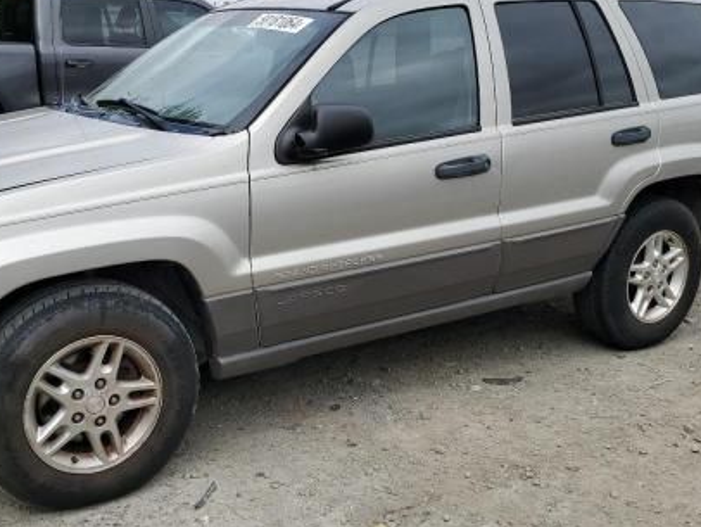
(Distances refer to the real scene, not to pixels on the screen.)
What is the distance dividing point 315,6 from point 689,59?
210cm

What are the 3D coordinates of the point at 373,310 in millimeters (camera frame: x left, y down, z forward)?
(-94, 192, 3889)

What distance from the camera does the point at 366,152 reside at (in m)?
3.71

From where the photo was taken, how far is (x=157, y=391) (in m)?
3.32

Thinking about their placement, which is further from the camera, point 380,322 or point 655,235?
point 655,235

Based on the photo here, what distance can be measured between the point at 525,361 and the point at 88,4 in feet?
18.8

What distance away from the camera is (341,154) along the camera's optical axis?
363 centimetres

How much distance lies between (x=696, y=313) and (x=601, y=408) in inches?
63.5

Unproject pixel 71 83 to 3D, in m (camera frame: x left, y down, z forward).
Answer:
(2.47, -1.59, 8.14)

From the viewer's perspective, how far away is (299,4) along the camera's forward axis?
409 centimetres

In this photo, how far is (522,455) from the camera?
3.79 metres

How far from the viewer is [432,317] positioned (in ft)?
13.5

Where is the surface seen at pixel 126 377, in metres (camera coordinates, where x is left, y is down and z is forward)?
(0.80, 0.41, 3.32)

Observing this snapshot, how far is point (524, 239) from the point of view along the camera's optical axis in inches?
168

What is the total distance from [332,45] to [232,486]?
1.74 m

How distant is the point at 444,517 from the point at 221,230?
50.5 inches

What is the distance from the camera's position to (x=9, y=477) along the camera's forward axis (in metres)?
3.07

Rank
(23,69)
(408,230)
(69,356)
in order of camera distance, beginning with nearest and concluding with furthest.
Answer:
(69,356) → (408,230) → (23,69)

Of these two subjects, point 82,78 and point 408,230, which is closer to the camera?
point 408,230

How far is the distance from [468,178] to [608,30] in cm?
121

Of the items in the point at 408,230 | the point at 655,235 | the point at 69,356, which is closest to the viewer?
the point at 69,356

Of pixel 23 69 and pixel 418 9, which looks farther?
pixel 23 69

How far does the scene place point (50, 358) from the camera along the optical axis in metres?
3.06
